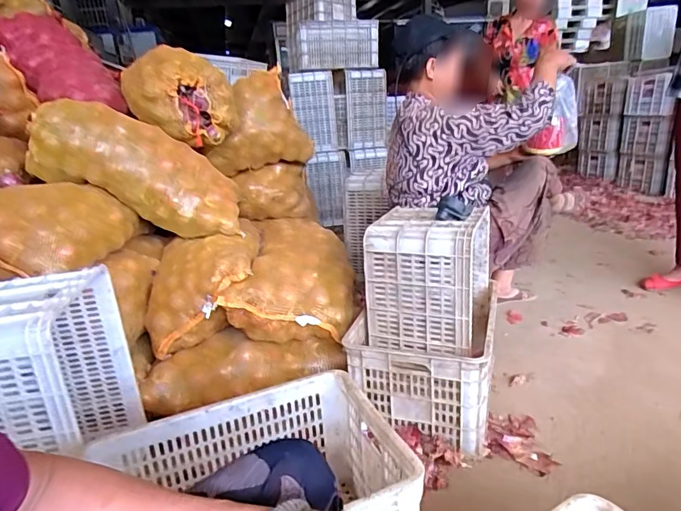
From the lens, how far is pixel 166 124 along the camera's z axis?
1.581m

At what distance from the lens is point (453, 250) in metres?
1.110

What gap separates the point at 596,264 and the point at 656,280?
325mm

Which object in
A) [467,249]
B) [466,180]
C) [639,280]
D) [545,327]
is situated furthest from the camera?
[639,280]

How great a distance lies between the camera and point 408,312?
3.958ft

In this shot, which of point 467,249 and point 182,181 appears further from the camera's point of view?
point 182,181

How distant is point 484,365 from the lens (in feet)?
3.386

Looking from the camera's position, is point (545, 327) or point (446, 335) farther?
point (545, 327)

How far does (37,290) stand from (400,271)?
2.707 feet

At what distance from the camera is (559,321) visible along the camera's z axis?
5.571 ft

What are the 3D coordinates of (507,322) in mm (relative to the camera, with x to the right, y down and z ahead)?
(636, 254, 1753)

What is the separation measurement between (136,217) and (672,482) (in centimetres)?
164.1

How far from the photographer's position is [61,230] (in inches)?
49.54

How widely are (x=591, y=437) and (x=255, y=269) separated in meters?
0.980

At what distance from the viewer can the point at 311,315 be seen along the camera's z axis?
1.283 metres

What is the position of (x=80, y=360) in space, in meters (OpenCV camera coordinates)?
(-0.653, 0.263, 1.155)

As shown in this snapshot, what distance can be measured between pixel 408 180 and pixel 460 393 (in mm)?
710

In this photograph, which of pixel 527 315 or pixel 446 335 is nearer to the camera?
pixel 446 335

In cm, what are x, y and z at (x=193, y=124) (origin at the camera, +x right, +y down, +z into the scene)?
(-49.6, -44.2, 156.0)

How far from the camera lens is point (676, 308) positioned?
67.60 inches

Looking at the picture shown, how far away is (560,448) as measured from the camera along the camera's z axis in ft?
3.668

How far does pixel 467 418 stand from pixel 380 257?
0.439m

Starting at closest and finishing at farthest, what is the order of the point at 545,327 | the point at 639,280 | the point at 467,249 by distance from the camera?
1. the point at 467,249
2. the point at 545,327
3. the point at 639,280
